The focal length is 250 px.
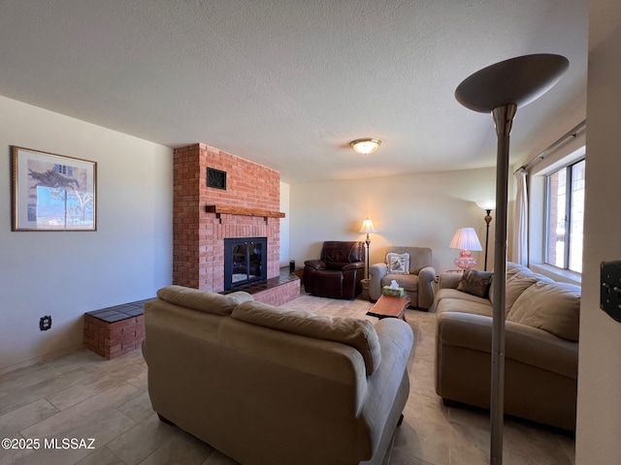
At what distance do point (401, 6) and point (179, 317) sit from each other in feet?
6.28

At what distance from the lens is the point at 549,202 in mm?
3113

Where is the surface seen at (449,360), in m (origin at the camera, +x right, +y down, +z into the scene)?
(0.92, 0.85, 1.67)

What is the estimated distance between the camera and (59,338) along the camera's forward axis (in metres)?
2.34

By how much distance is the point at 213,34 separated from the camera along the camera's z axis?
1.35 meters

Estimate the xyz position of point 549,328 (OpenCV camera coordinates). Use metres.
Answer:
(1.40, 0.57, 1.48)

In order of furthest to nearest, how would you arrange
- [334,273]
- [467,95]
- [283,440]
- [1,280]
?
[334,273], [1,280], [283,440], [467,95]

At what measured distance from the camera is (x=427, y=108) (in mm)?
2119

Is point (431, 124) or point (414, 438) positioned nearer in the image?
point (414, 438)

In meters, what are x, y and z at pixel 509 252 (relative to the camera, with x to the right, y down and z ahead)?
(3.02, 0.30, 3.83)

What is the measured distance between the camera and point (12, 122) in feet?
6.79

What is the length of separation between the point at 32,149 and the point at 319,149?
2.75m

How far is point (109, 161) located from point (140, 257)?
43.0 inches

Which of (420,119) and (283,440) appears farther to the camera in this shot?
(420,119)

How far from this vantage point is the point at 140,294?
2957 millimetres

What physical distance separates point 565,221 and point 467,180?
1.78m

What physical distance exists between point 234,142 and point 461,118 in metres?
2.41

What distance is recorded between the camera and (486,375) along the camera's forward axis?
5.17 ft

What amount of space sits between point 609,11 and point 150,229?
3613 millimetres

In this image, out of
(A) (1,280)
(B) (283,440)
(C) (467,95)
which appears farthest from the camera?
(A) (1,280)

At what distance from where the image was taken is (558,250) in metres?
2.87

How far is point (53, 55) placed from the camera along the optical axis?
4.98 ft

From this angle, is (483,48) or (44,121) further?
(44,121)
